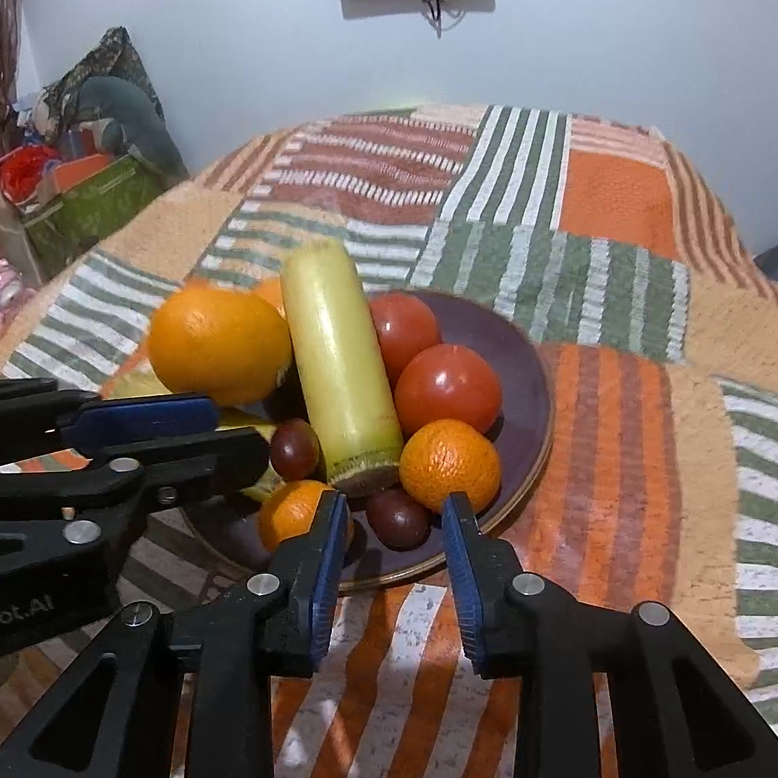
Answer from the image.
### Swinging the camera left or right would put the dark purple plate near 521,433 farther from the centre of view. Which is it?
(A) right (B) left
(B) left

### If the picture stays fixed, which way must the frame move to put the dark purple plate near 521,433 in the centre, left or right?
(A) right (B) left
(A) right

